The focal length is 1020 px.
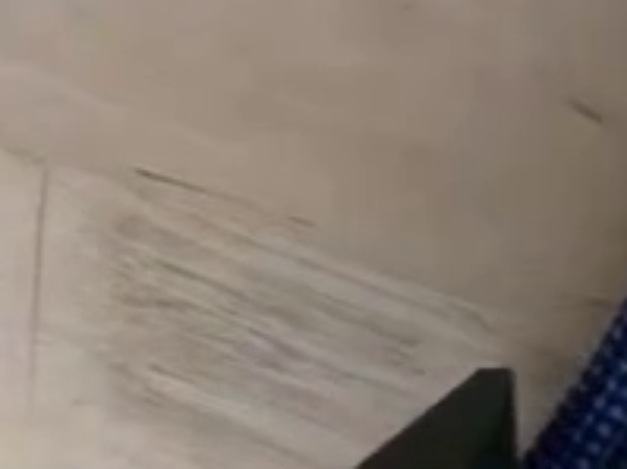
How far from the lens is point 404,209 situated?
0.294 feet

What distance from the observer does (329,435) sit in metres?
0.102

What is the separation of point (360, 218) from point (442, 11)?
2.0 centimetres

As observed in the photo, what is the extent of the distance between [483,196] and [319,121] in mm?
15

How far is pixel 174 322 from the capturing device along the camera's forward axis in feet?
0.335

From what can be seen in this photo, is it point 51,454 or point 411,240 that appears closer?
point 411,240

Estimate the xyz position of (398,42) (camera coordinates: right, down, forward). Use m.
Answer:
(0.007, -0.016, 0.084)

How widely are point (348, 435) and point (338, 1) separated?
42mm

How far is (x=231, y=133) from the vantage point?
0.093 metres

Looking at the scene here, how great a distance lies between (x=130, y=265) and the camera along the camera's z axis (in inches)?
4.01

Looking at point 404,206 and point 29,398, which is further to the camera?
point 29,398

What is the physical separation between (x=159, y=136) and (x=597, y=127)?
3.9cm

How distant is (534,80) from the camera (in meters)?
0.081

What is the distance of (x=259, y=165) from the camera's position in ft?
0.306

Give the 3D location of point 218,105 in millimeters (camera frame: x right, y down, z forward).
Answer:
(-8, -11, 92)

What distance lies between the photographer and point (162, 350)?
10.3 cm

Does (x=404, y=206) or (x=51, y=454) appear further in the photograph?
(x=51, y=454)

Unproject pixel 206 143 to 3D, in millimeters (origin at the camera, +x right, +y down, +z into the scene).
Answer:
(-9, -8, 94)

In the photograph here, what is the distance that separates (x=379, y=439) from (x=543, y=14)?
4.5cm

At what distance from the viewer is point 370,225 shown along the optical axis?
9.1 centimetres

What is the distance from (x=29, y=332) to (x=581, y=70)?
0.195 feet
